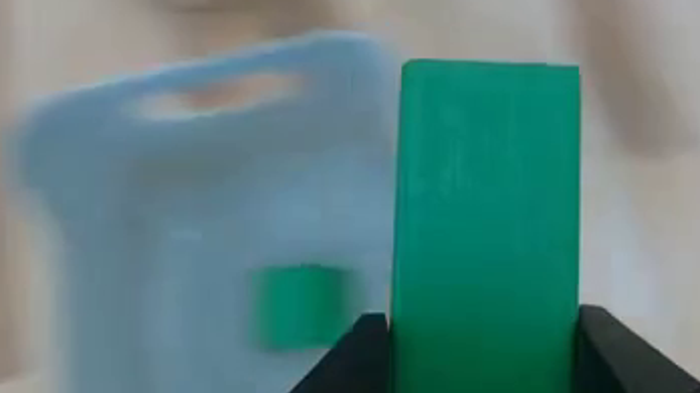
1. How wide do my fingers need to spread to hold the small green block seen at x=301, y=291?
3.7 cm.
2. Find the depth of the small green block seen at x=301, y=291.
24.4 cm.
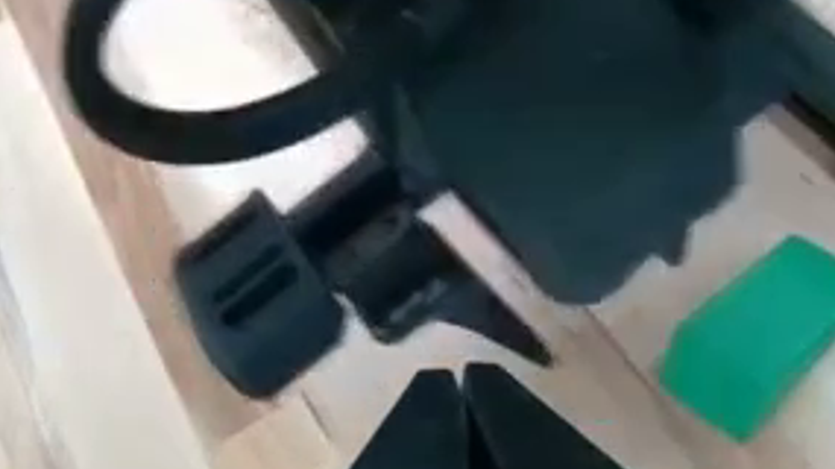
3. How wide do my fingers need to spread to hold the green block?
3.3 cm.
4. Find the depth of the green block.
27.6 cm.
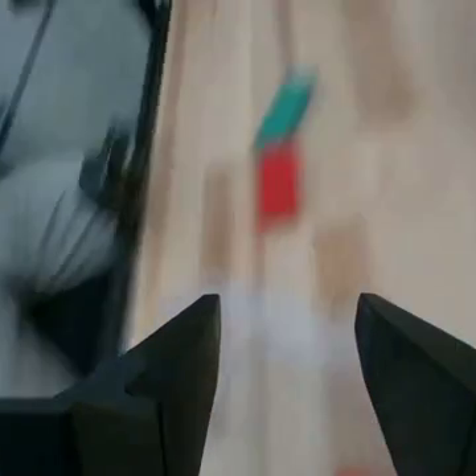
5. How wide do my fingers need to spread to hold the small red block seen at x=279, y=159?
2.9 cm.
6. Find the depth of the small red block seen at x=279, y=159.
32.7 cm.
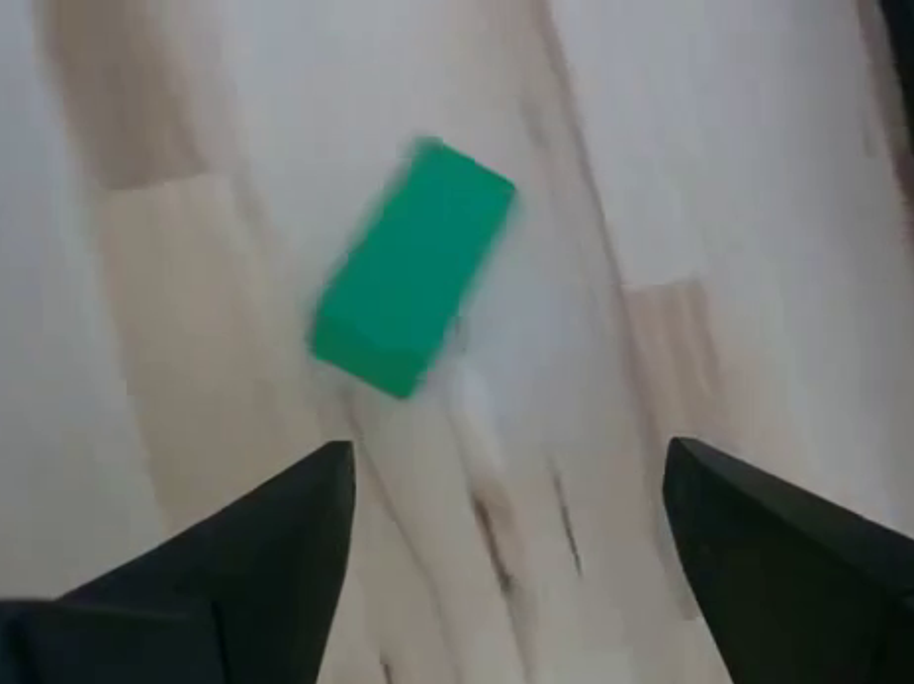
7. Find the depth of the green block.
14.5 cm.
